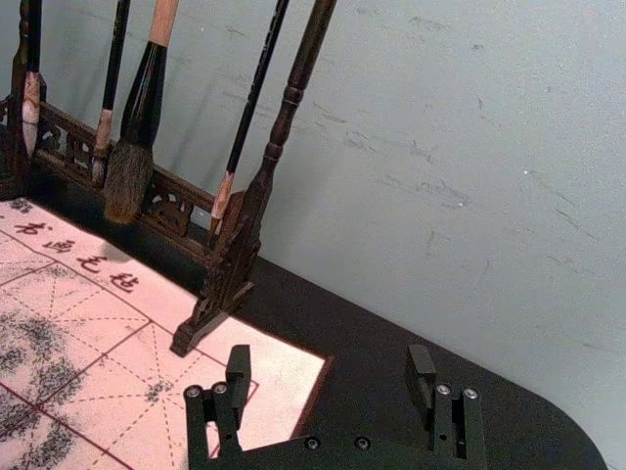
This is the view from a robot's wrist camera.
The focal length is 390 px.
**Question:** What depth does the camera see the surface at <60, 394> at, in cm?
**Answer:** 23.3 cm.

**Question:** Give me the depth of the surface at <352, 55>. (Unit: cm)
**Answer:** 36.0 cm.

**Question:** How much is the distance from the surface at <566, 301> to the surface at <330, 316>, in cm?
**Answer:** 23.2 cm.

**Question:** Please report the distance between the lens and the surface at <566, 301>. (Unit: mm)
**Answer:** 372 mm.

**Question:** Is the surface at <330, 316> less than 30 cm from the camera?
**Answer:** Nope.

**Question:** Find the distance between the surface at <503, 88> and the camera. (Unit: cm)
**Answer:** 33.3 cm.

